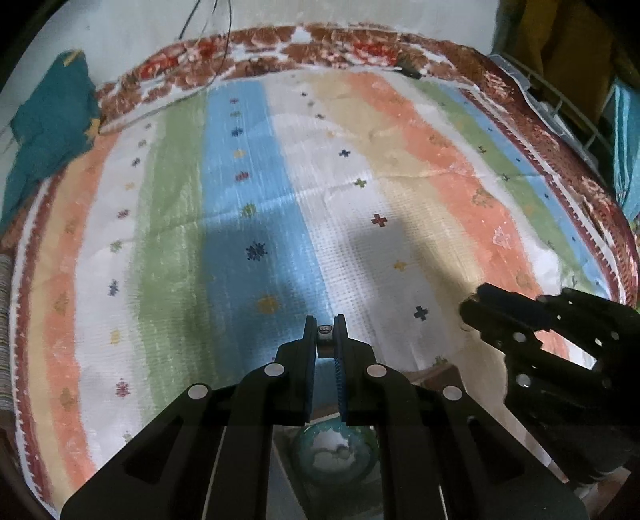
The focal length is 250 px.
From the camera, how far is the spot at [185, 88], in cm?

Its depth is about 41.9 centimeters.

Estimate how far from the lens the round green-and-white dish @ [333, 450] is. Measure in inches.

That's 6.7 inches.

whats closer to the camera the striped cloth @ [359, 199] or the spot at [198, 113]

It's the striped cloth @ [359, 199].

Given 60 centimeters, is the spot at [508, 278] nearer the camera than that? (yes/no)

Yes.

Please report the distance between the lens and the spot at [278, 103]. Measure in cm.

I'd estimate 38.5 centimeters.

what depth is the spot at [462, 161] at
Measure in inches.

It's roughly 14.0 inches from the lens.

